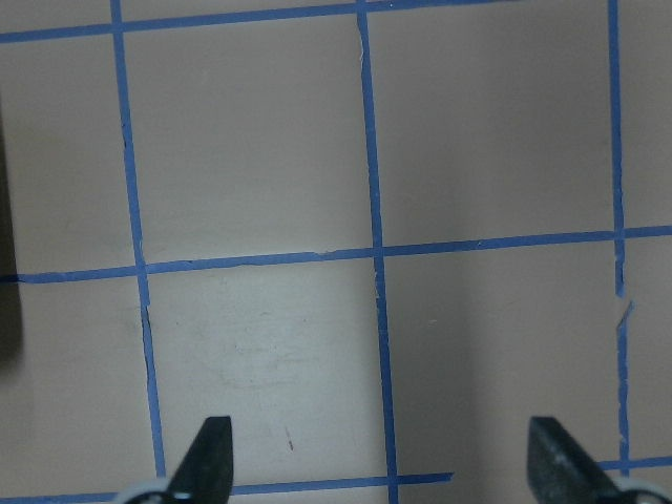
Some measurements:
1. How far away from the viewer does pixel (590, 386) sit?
Pixel (590, 386) is at a depth of 49.4 centimeters.
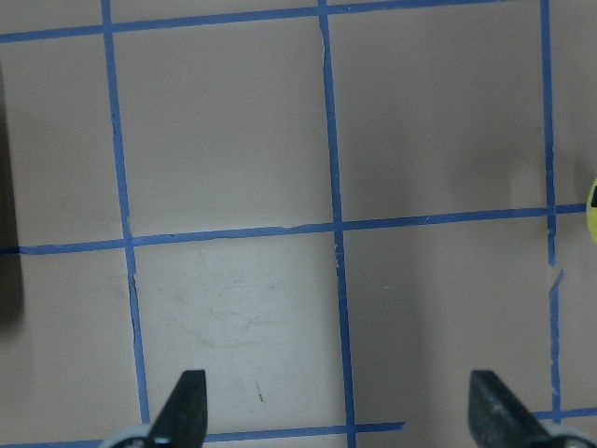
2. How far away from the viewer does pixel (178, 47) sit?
Pixel (178, 47) is at a depth of 47.1 centimeters.
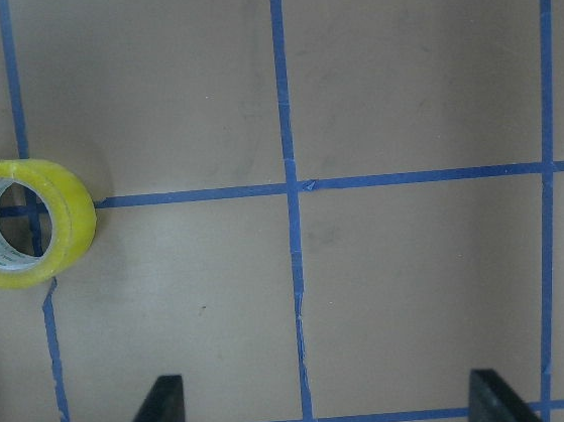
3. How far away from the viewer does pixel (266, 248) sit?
Pixel (266, 248) is at a depth of 44.5 centimeters.
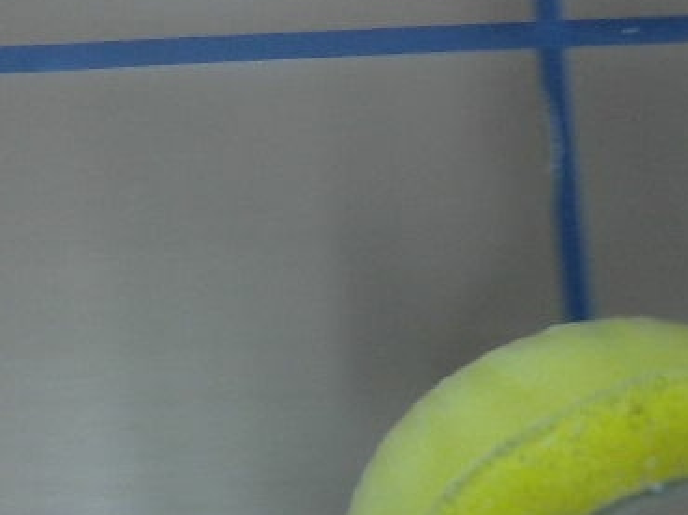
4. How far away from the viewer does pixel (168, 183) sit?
Pixel (168, 183) is at a depth of 31.0 centimeters.
